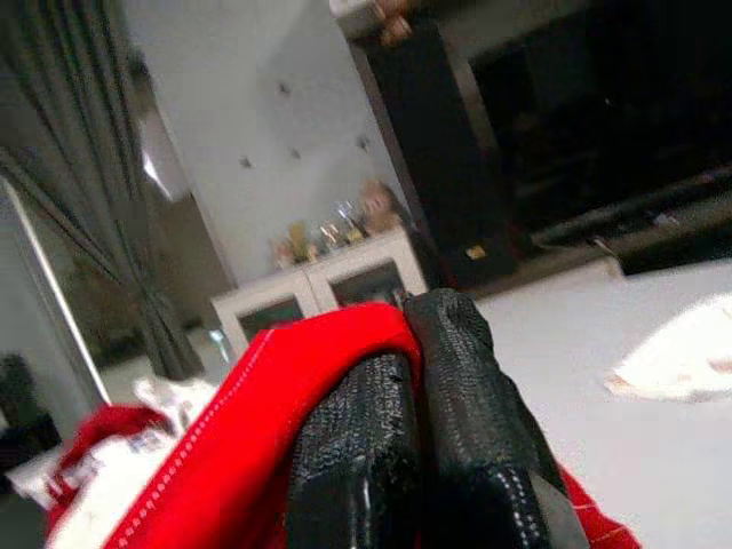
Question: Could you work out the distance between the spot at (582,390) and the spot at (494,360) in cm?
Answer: 50.2 centimeters.

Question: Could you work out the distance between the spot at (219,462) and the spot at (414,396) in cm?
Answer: 2.9 centimeters.

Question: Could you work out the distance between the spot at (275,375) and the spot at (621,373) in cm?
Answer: 52.7 centimeters.

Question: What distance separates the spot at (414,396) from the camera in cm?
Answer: 6.9 centimeters.

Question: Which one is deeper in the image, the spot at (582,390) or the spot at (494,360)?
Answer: The spot at (582,390).

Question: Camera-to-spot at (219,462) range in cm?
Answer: 6.2 centimeters.

